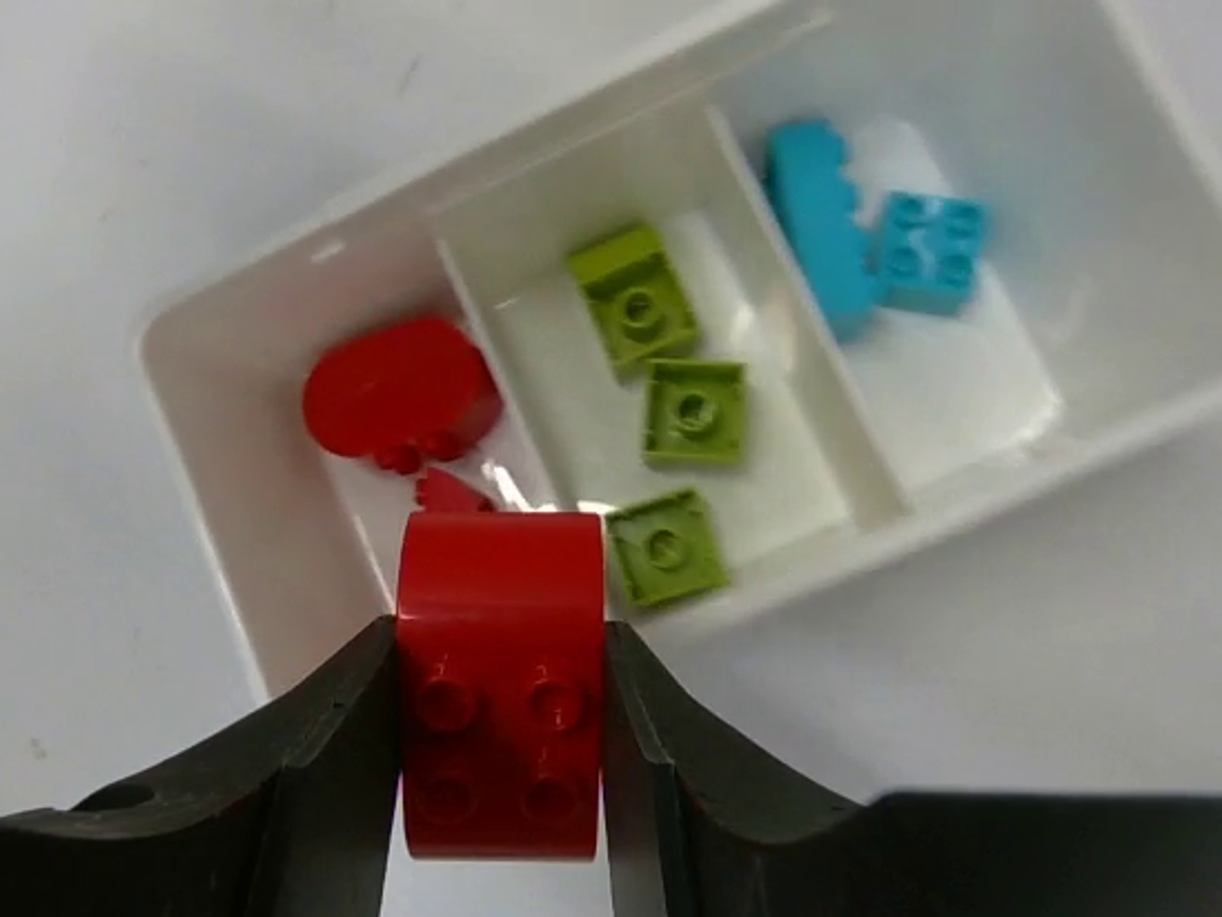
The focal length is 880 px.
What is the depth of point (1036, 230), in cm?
26.4
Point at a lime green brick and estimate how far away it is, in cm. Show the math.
Position in the image: (628, 279)
Opposite edges: (596, 319), (677, 283)
Span in the image = √((677 − 596)² + (319 − 283)²) = 89 px
Physical span ≈ 2.9 cm
Depth = focal length × physical span / span in the image = 880 × 2.9 / 89 = 28.7 cm
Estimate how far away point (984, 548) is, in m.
0.289
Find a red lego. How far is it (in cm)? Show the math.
Position in the image: (499, 590)
Opposite edges: (500, 515), (500, 855)
Span in the image = 855 − 515 = 340 px
Physical span ≈ 5.4 cm
Depth = focal length × physical span / span in the image = 880 × 5.4 / 340 = 14.0 cm
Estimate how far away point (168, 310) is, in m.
0.240
